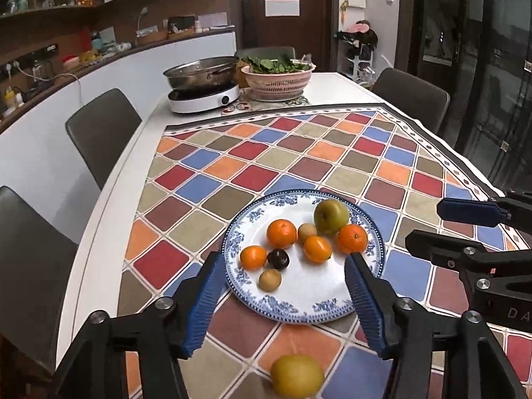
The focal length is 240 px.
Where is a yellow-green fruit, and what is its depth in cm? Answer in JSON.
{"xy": [296, 376], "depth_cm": 16.5}
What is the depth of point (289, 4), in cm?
177.5
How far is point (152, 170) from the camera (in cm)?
48.1
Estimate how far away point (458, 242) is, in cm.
10.6
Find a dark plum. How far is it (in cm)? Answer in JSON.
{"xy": [278, 259], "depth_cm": 28.4}
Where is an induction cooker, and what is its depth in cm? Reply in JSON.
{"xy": [198, 102], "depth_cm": 66.7}
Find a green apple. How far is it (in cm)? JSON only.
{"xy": [330, 217], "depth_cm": 31.6}
